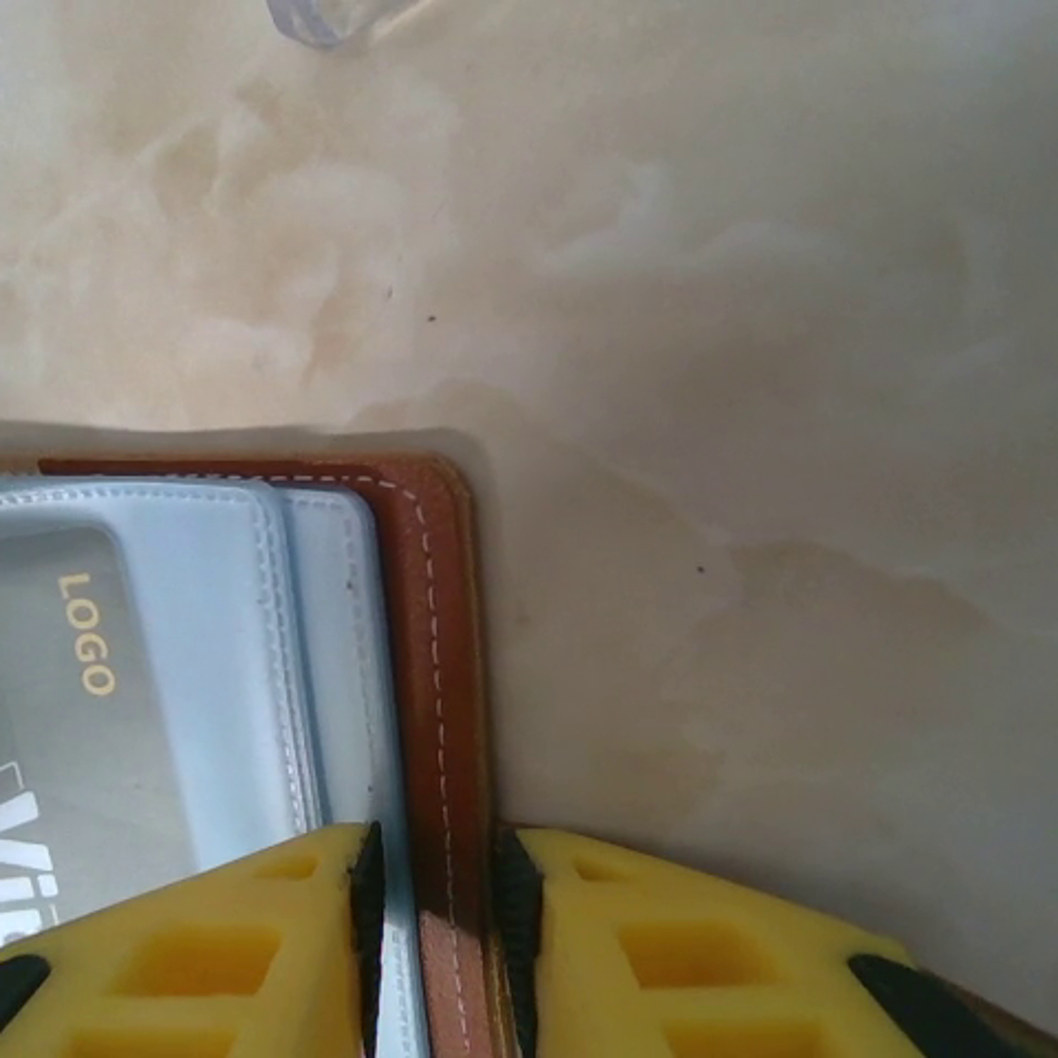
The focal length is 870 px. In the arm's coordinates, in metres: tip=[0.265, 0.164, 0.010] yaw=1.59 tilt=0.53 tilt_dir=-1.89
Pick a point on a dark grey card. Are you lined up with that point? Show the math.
Dark grey card: pixel (49, 684)
Where the gripper would land: (451, 866)
Gap right in the picture ≈ -0.050 m
Gap up in the picture ≈ 0.013 m
Picture right, in the arm's axes = (cos(yaw), sin(yaw)) = (cos(1.59), sin(1.59)) = (-0.019, 1.000)
Picture up, in the arm's axes = (-sin(yaw), cos(yaw)) = (-1.000, -0.019)
Move = gap right × picture right + gap up × picture up = -0.050 × (-0.019, 1.000) + 0.013 × (-1.000, -0.019) = (-0.012, -0.050) m
Target = tip + move = (0.265, 0.164) + (-0.012, -0.050) = (0.253, 0.114) m
Length of the move = √((-0.012)² + (-0.050)²) = 0.051 m
Lined up (within 0.02 m)? 0.051 ≥ 0.02, so no
